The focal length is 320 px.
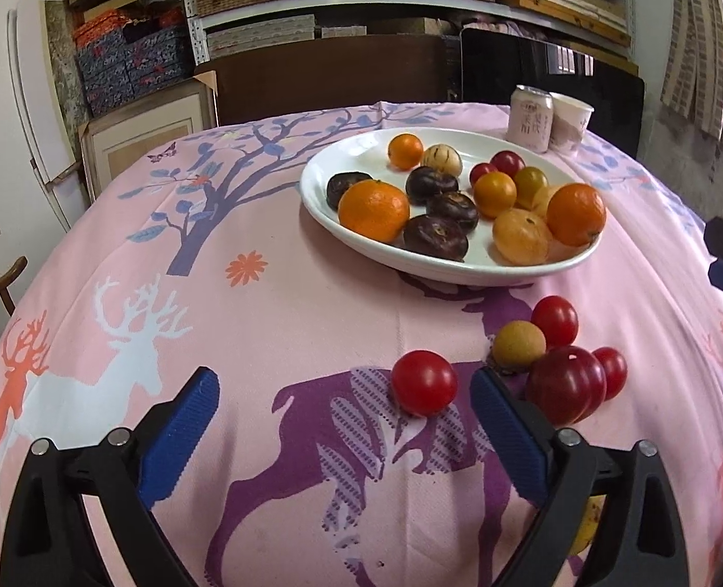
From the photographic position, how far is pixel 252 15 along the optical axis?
2.376 feet

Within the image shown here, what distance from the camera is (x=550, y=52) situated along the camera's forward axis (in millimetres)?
1687

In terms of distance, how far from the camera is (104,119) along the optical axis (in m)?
0.804

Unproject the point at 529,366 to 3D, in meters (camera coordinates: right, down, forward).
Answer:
(0.084, 0.037, 0.140)

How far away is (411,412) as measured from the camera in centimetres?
13.6

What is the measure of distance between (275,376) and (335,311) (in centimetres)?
5.3

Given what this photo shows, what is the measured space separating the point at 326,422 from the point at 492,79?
1.169 meters

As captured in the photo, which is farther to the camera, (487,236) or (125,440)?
(487,236)

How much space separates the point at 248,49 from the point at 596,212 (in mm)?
1190

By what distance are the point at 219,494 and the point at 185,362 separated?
0.083 m

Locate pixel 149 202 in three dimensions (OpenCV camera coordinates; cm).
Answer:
(-25.2, -10.8, 31.0)

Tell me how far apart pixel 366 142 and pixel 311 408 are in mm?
272

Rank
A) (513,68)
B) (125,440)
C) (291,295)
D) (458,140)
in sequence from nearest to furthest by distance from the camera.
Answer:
(125,440)
(291,295)
(458,140)
(513,68)

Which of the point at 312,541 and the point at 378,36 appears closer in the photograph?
the point at 312,541

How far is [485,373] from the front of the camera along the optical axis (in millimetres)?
108

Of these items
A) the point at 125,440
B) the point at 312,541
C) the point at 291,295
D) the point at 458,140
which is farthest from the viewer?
the point at 458,140

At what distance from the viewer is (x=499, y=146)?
0.310 meters

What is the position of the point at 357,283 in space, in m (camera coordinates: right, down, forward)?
(-0.003, -0.006, 0.204)

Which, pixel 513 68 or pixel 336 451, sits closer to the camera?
pixel 336 451

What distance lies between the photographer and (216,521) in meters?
0.105

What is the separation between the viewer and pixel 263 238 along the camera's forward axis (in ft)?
0.796

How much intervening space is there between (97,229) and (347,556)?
0.386 m

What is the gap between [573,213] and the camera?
0.165m
